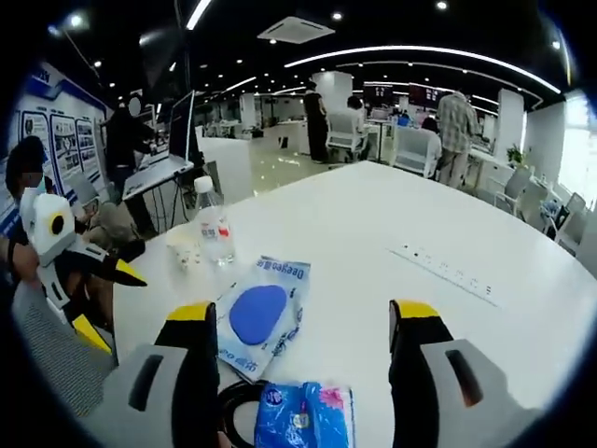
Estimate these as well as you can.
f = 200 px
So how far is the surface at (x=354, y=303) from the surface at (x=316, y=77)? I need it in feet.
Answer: 20.9
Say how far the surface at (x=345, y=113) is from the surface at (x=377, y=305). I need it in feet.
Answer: 9.1
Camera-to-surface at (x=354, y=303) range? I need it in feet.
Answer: 0.9
